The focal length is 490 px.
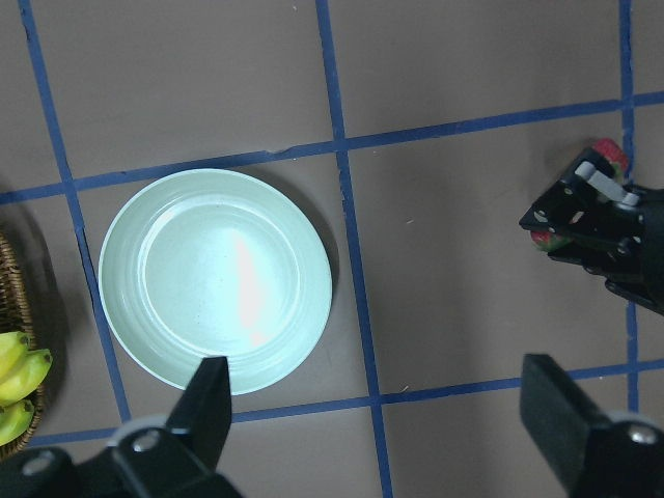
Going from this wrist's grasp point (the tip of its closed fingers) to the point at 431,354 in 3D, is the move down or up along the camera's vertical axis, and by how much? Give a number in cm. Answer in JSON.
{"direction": "down", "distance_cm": 6.0}

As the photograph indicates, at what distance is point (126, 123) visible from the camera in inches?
16.18

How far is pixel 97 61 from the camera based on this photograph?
401 mm

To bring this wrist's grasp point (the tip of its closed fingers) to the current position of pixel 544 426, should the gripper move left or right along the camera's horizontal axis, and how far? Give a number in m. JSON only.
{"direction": "right", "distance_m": 0.043}

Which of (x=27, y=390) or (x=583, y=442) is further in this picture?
(x=27, y=390)

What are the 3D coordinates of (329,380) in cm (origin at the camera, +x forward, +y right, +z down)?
(45.5, -1.0, 12.4)

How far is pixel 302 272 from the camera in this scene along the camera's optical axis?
424mm

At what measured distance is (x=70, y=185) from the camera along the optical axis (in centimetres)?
42.2

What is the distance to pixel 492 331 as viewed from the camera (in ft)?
1.45

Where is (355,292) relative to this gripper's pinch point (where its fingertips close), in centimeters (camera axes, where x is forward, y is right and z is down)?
(27.8, 0.2, 0.2)

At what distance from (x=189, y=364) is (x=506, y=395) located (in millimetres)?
295

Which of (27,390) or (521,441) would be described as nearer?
(27,390)

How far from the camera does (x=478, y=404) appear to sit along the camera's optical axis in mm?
458

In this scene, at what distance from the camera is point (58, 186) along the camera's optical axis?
0.42 m

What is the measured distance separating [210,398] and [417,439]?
38.7 centimetres

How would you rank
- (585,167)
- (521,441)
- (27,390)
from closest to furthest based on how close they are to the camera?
(585,167) → (27,390) → (521,441)

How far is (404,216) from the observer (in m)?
0.42

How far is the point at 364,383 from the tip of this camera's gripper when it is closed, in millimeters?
309

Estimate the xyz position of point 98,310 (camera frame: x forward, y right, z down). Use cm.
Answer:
(44.4, -22.2, 5.8)

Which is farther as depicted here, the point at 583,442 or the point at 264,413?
the point at 264,413

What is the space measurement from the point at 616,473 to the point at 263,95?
1.235ft

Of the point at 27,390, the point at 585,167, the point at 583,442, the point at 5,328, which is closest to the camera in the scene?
the point at 583,442

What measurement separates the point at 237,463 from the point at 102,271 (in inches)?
8.86

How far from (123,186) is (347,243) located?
0.657ft

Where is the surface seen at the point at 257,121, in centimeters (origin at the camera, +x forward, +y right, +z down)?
(40.9, -6.9, -10.6)

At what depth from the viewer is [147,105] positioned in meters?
0.41
